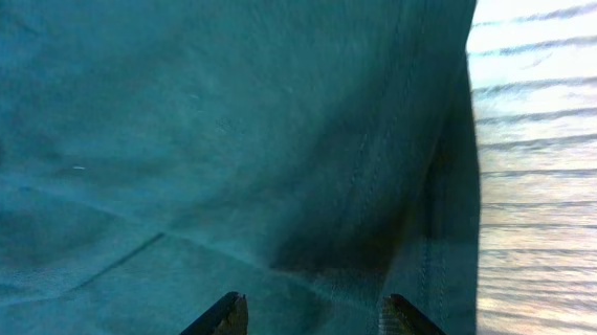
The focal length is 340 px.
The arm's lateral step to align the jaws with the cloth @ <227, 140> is 33 millimetres left.
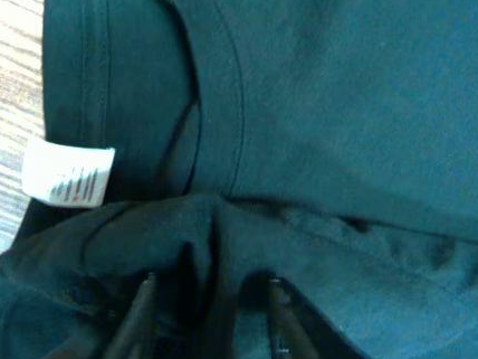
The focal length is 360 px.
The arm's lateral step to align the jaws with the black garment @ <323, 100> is 48 millimetres right.
